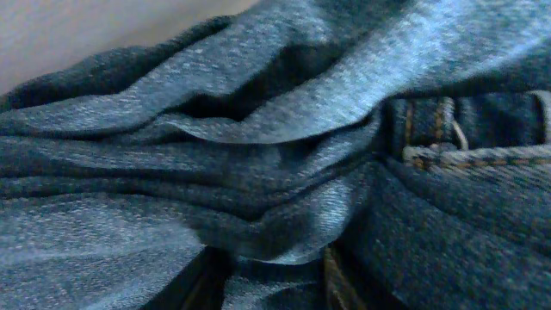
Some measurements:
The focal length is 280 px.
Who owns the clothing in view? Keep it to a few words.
Can't tell from the photo.
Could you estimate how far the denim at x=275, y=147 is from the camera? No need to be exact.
9 centimeters.
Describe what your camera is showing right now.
A close-up of crumpled blue denim with folds and a stitched seam, lying against a plain greyish surface, with the dark tips of your gripper at the bottom edge.
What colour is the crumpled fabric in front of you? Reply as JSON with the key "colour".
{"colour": "blue"}
